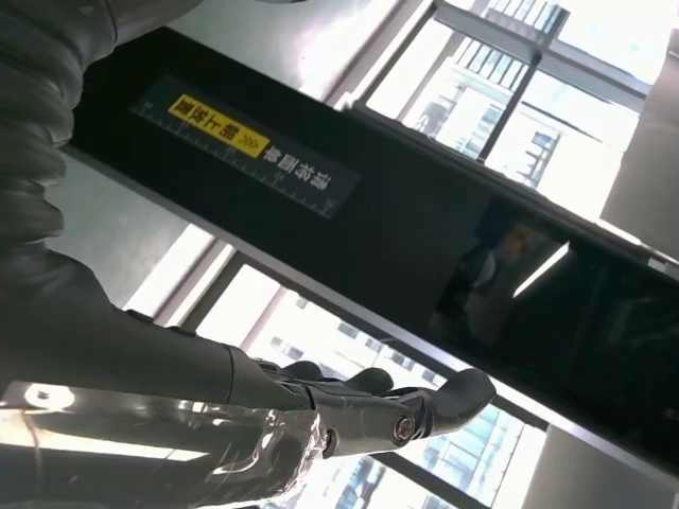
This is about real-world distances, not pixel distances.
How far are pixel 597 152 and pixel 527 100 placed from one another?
59.7 centimetres

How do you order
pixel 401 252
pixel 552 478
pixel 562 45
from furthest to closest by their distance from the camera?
pixel 562 45, pixel 552 478, pixel 401 252

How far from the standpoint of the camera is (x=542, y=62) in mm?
3195

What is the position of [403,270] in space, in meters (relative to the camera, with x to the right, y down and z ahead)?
(0.049, 0.013, 0.347)

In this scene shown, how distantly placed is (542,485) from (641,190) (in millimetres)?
1961

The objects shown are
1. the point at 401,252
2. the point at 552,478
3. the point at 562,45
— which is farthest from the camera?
the point at 562,45

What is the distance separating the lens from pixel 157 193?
36.6 centimetres

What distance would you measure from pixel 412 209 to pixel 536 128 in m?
3.089

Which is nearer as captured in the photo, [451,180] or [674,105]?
[451,180]

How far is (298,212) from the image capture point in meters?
0.358

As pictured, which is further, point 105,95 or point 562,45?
point 562,45

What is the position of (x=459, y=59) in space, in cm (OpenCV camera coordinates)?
(86.5, -139.4, 322.1)

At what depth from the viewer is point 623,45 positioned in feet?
10.582

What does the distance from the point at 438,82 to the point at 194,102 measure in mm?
3080

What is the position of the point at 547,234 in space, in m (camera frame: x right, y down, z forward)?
(0.169, -0.016, 0.358)

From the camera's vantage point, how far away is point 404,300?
338 mm

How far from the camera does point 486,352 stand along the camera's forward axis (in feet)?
1.071

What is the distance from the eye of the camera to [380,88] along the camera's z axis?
3.127m

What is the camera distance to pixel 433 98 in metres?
3.112

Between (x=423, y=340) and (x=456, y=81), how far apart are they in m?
3.200

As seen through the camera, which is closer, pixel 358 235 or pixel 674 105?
pixel 358 235

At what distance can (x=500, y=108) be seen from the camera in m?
3.089

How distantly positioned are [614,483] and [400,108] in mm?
2574
